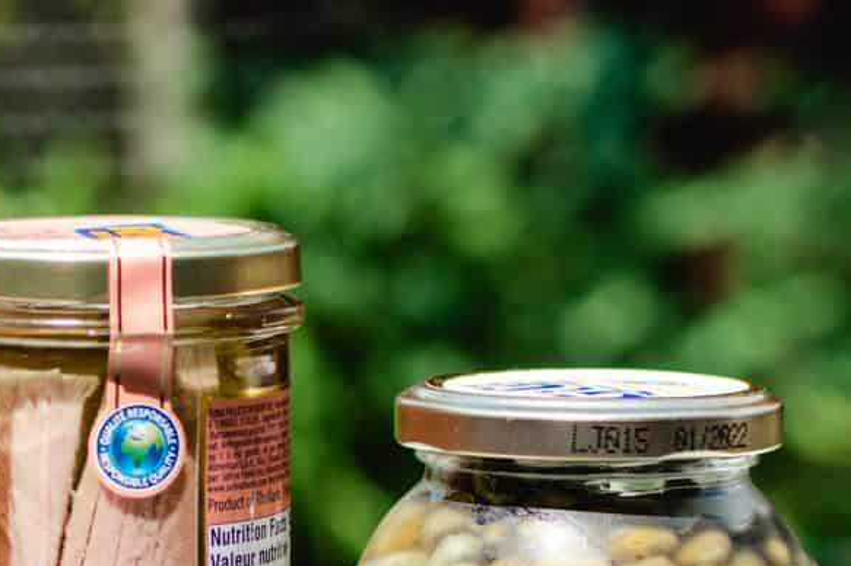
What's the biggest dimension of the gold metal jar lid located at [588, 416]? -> approx. 6.9cm
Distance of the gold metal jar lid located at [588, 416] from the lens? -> approx. 62.7cm
